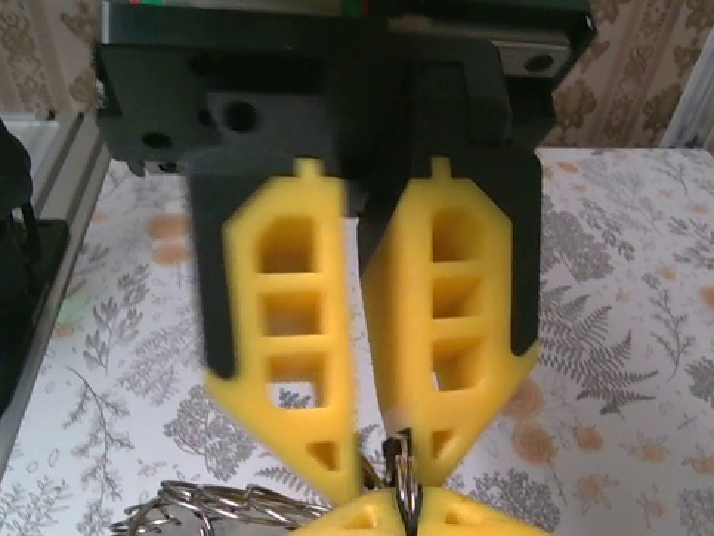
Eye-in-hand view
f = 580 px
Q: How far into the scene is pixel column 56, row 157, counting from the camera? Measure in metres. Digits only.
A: 0.605
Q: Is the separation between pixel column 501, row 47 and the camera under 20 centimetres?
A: yes
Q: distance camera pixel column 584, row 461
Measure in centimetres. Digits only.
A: 35.8
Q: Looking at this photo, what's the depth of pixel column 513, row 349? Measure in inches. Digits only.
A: 4.3
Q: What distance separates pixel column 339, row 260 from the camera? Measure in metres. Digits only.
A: 0.102
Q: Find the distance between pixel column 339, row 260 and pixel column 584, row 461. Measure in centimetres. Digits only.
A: 32.4
